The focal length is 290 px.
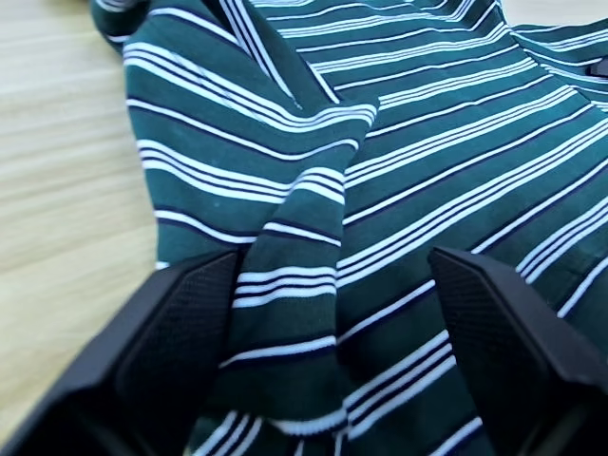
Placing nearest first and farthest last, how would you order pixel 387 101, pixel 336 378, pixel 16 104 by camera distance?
pixel 336 378
pixel 16 104
pixel 387 101

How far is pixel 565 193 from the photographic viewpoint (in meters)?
0.164

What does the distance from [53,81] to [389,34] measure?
0.207 metres

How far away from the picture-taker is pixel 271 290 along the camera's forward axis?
0.088m

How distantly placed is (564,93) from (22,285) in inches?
14.03

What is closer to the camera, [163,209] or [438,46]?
[163,209]

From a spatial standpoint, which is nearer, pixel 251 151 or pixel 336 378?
pixel 336 378

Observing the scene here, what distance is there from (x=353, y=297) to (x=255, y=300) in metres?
0.041

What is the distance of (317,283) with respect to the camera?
0.090 meters

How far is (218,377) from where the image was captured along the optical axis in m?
0.080

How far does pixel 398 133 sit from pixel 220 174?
0.104 m

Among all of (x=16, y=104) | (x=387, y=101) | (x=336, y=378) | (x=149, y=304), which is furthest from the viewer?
(x=387, y=101)

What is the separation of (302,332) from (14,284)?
0.091m

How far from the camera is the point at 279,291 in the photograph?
0.286 feet

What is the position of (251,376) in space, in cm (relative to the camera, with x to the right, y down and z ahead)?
(-1.7, 3.7, 8.0)

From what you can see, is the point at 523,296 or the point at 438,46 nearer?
the point at 523,296

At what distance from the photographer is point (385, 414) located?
3.83 inches

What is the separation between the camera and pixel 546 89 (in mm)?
230

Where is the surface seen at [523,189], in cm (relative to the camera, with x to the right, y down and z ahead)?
(11.8, -3.0, 16.1)

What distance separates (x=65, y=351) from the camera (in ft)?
0.283

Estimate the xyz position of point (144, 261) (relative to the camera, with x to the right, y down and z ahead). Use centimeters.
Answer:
(-6.0, 0.7, 10.3)

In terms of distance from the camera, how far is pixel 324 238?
97 mm

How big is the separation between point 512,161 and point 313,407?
0.585 feet
